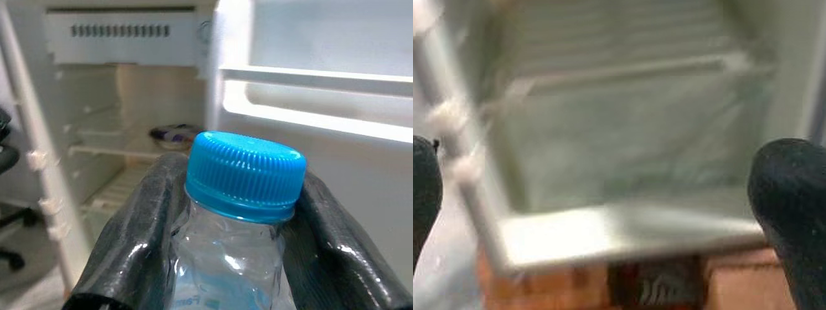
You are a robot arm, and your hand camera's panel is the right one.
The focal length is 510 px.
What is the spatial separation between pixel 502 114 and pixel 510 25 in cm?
17.5

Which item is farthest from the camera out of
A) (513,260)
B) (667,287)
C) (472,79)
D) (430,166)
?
(667,287)

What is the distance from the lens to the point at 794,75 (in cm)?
61.1

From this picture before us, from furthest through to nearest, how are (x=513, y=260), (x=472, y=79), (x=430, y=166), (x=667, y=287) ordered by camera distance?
1. (x=667, y=287)
2. (x=513, y=260)
3. (x=472, y=79)
4. (x=430, y=166)

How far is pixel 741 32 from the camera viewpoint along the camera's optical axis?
0.66 m

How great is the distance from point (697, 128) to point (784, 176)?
2.066ft

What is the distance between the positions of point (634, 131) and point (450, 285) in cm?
53.2

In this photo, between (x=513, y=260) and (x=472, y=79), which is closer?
(x=472, y=79)

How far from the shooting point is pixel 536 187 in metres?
0.75

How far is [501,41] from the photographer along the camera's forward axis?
0.71 metres

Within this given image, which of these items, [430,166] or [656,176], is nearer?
[430,166]

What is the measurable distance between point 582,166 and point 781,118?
0.28m

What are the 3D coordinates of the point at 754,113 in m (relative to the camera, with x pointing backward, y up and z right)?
(-0.708, 0.057, 0.184)

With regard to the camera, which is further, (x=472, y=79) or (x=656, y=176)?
(x=656, y=176)

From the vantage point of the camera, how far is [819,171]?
8.5cm

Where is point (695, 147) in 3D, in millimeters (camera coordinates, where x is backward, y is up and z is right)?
(-743, 11, 108)

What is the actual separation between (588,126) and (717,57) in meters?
0.19

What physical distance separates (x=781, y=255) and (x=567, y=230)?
26.96 inches

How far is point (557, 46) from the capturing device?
67.6 centimetres

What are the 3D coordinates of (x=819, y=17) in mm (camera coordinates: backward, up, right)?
(-537, 143, 207)

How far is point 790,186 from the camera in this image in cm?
9.0

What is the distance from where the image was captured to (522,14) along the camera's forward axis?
76.0 centimetres

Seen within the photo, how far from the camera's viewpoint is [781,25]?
611mm
